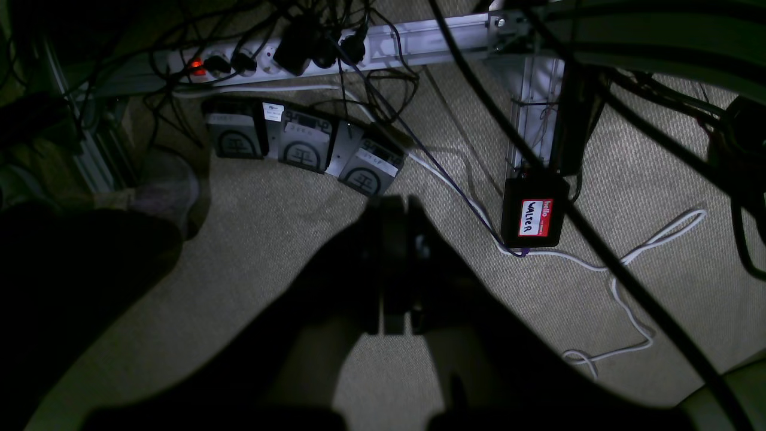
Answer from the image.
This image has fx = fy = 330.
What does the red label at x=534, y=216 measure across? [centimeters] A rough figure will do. About 5 centimeters
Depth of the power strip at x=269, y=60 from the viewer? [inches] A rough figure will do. About 17 inches
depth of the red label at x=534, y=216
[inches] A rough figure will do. About 21 inches
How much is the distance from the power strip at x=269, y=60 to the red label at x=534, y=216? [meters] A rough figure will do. About 0.46 meters
